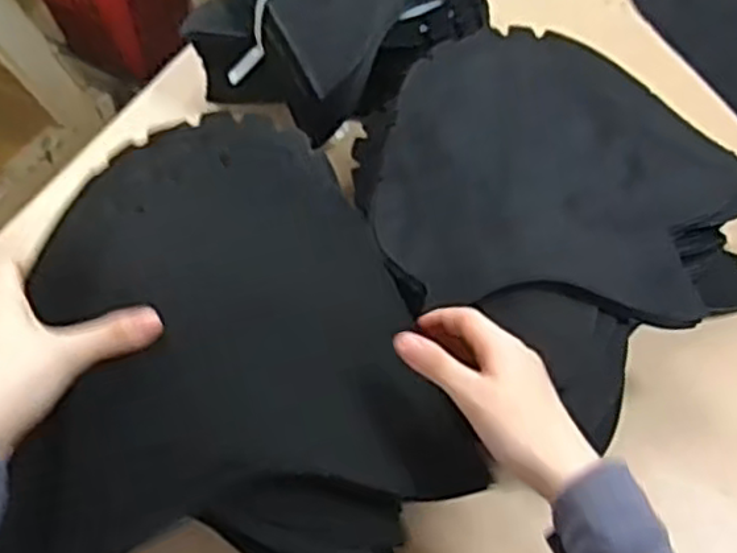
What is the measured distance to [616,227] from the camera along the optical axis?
568 millimetres

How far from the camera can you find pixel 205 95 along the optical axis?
800 mm

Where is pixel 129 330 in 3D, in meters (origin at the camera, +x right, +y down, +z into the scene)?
(-0.134, 0.034, 0.479)

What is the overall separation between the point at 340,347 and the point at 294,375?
0.033m

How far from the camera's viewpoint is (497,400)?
1.499 ft

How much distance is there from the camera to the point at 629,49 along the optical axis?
84.5 cm

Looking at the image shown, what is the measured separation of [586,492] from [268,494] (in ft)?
0.653

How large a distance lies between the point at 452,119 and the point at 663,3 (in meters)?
0.427

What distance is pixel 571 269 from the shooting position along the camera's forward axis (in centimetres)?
56.0

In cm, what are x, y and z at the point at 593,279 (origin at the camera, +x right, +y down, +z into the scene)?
(15.7, 0.4, 56.3)

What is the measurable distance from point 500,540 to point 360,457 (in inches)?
5.67

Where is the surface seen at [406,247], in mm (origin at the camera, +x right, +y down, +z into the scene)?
(28, -16, 560)

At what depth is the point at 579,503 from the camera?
1.364 ft

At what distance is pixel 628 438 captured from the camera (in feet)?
1.970

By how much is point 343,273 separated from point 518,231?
0.437 feet

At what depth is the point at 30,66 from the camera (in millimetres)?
1526

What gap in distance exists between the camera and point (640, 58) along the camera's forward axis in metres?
0.837
